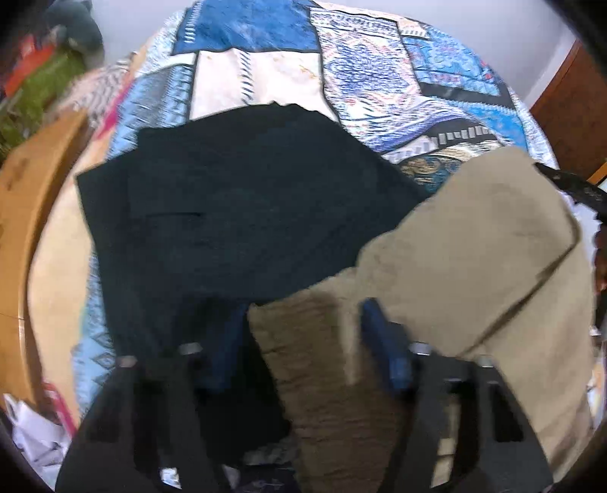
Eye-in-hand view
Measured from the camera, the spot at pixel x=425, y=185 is 164 millimetres away.
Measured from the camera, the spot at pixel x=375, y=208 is 156 millimetres away.
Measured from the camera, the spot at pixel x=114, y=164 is 140 millimetres away.
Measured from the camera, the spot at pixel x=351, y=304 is 106 millimetres away.
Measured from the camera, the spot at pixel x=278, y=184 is 167 millimetres away.
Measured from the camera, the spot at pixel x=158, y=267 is 127 millimetres away.
